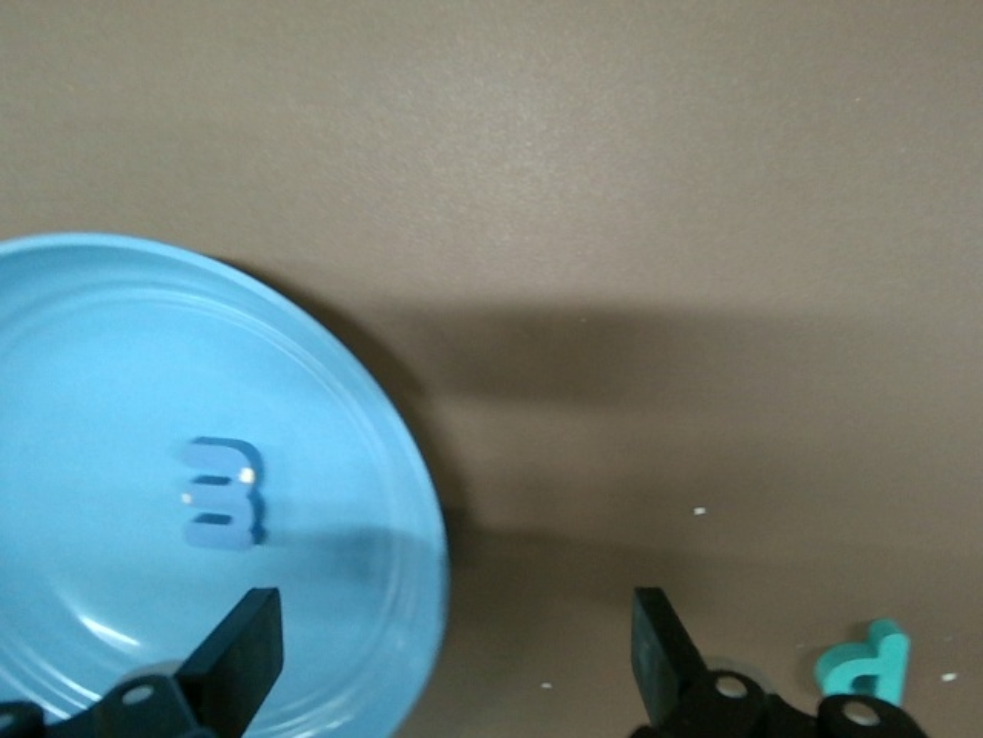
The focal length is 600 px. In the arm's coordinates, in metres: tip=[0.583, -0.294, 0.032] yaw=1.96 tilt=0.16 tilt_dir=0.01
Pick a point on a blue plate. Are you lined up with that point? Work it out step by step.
Blue plate: pixel (92, 383)
Where the gripper would land: (472, 531)
Offset right in the image ≈ -0.122 m
Offset up in the image ≈ 0.054 m
Image right, in the arm's axes = (cos(yaw), sin(yaw)) = (cos(1.96), sin(1.96)) = (-0.379, 0.925)
Image up, in the arm's axes = (-sin(yaw), cos(yaw)) = (-0.925, -0.379)
Move = offset right × image right + offset up × image up = -0.122 × (-0.379, 0.925) + 0.054 × (-0.925, -0.379) = (-0.004, -0.133) m
Goal = tip + move = (0.583, -0.294) + (-0.004, -0.133) = (0.579, -0.427) m
Length of the move = √((-0.004)² + (-0.133)²) = 0.133 m
Lined up (within 0.02 m)? 0.133 ≥ 0.02, so no
